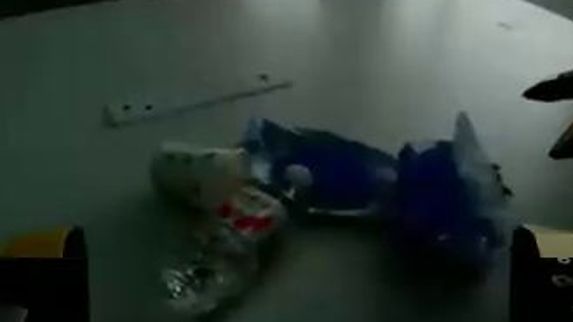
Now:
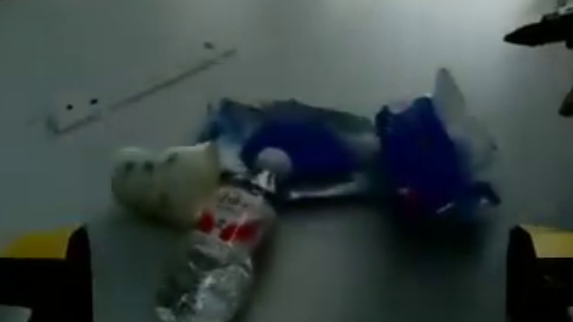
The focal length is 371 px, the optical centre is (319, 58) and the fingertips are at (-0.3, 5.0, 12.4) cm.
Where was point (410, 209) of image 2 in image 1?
[415, 235]
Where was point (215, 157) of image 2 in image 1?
[247, 162]
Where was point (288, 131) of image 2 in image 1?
[316, 155]
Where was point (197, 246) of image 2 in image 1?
[213, 229]
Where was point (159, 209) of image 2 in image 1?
[189, 194]
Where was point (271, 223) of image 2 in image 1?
[283, 223]
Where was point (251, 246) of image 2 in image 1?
[262, 236]
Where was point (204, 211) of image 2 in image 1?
[226, 201]
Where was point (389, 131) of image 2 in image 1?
[407, 165]
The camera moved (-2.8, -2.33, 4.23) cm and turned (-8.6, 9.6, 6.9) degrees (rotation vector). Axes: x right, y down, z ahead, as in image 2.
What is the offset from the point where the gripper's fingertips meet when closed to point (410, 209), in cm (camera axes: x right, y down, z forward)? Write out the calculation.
Same point in image 1: (415, 235)
Lens distortion: too large to triangulate
Depth: about 30.0 cm
Right of the camera: about 8.0 cm
Down from the camera: about 13.3 cm
From the fingertips = (right, down, depth) - fingertips = (8.0, 13.3, 30.0) - (-0.3, 5.0, 12.4) = (8.3, 8.3, 17.6) cm
Between the fingers? no
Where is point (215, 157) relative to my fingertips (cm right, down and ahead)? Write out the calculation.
Same point in image 1: (247, 162)
Lens distortion: small
Without the rotation = (247, 162) rotated by (8.6, -9.6, -6.9) degrees = (193, 119)
Disparity in y = 119 - 157 = -38 px
Pixels from centre = 119 - 58 = 61 px
Depth = (focal length * move down - pixels from centre * move ahead) / disparity = (371 * (-2.33) - 61 * 4.23) / (-38) = (-864.43 - 258.03) / (-38) = -1122.46 / (-38) = 29.5 cm
Right of the camera: about -8.8 cm
Down from the camera: about 8.3 cm
From the fingertips = (right, down, depth) - fingertips = (-8.8, 8.3, 29.5) - (-0.3, 5.0, 12.4) = (-8.5, 3.3, 17.1) cm
Between the fingers? no
